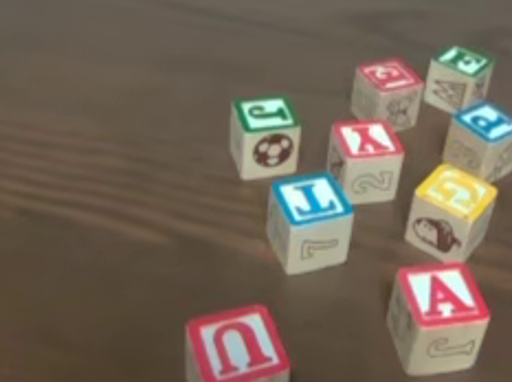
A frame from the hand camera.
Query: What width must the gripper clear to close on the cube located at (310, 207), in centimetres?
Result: ~3.9 cm
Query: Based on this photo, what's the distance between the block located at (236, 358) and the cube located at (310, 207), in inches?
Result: ~3.3 in
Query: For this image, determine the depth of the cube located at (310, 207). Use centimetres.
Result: ~31.3 cm
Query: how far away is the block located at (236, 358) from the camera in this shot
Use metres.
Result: ~0.246 m
